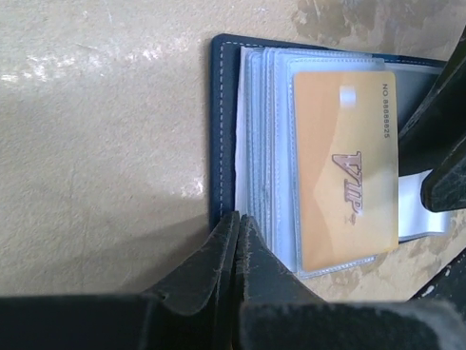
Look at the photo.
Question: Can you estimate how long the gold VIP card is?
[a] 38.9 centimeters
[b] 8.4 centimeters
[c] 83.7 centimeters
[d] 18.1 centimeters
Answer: b

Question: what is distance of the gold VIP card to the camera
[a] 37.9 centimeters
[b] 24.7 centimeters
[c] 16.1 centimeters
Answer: c

